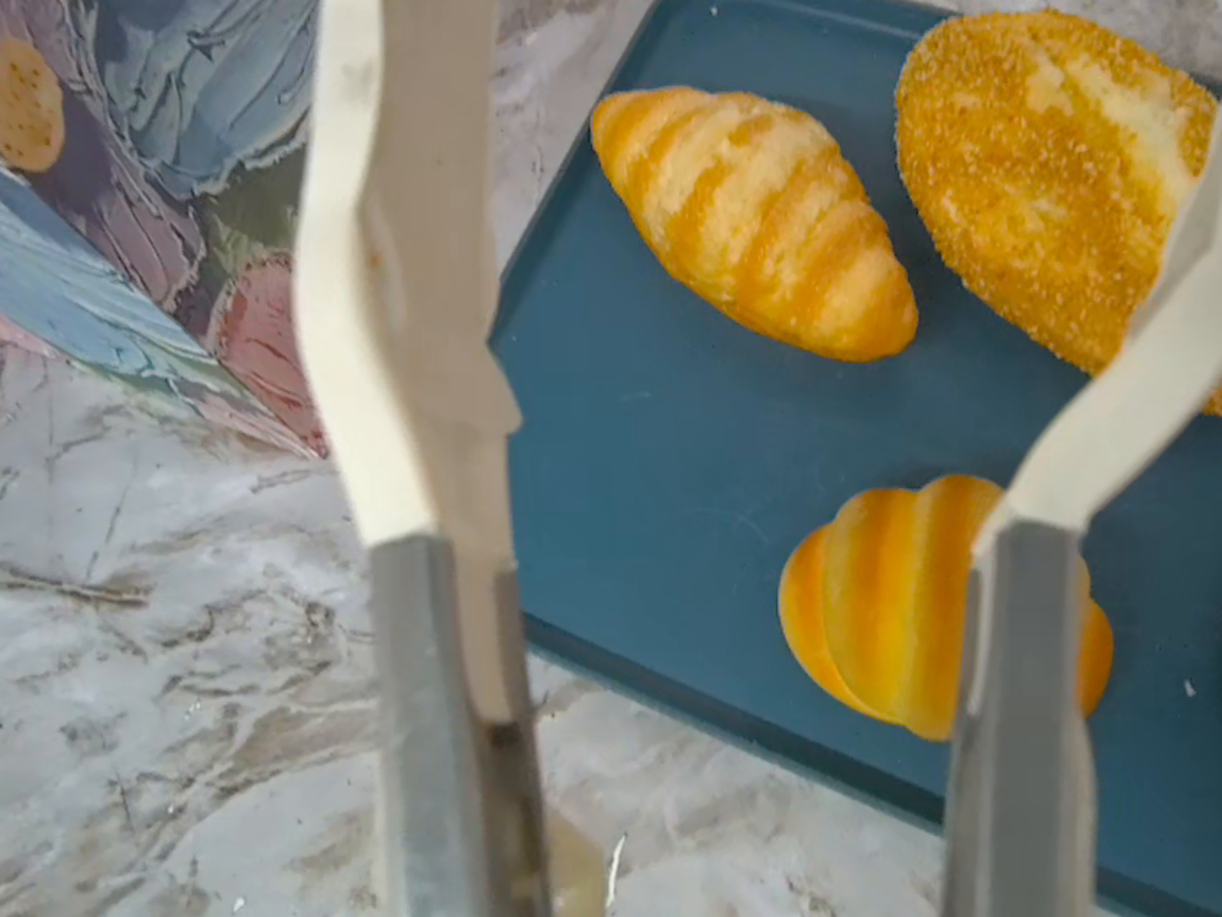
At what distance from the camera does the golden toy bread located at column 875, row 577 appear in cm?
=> 26.3
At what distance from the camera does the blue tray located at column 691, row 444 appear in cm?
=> 32.5
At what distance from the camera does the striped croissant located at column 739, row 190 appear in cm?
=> 30.7
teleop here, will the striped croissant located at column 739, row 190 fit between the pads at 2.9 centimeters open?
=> no
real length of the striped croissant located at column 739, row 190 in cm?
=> 10.5
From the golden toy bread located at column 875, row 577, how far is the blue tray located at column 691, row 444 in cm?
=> 8.8
